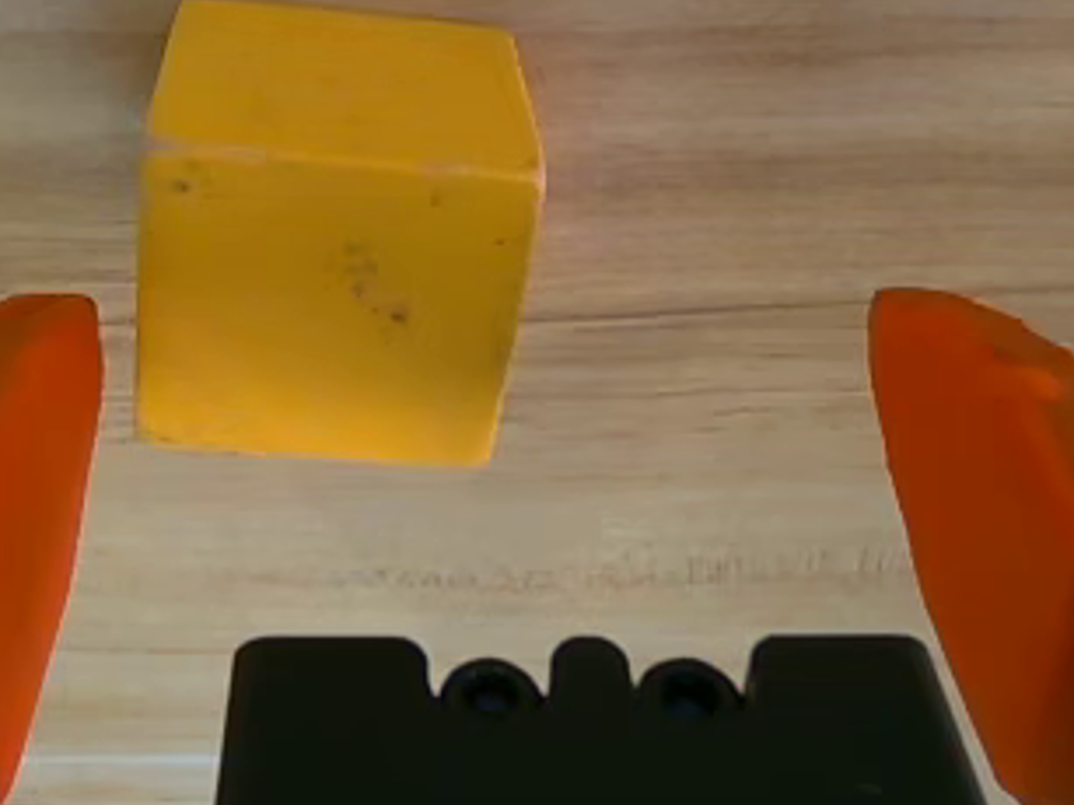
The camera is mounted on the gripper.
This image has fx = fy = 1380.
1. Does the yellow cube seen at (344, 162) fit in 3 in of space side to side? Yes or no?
Yes
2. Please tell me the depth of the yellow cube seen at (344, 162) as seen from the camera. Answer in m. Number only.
0.134
